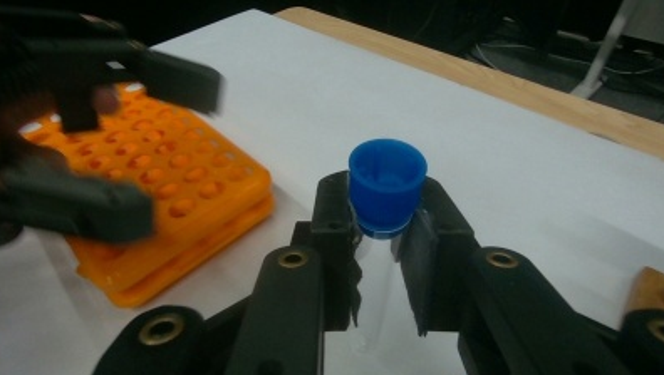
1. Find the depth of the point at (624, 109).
140.2 centimeters
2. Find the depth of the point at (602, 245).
25.8 centimeters
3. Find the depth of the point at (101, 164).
27.6 centimeters
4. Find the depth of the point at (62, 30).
17.3 centimeters
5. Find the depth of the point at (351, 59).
47.7 centimeters
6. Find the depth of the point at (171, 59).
18.3 centimeters
